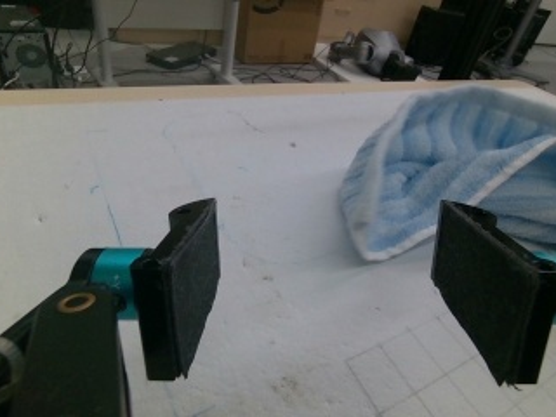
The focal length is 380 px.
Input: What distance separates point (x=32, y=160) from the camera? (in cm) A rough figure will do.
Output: 24 centimeters.
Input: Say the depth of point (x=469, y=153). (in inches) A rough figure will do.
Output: 10 inches.
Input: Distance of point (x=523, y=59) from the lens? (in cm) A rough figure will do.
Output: 342 centimeters.
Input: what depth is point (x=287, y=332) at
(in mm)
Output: 171 millimeters.
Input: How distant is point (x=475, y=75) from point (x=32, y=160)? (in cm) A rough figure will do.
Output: 332 centimeters.
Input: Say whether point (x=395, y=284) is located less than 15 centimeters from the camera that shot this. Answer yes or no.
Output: No.
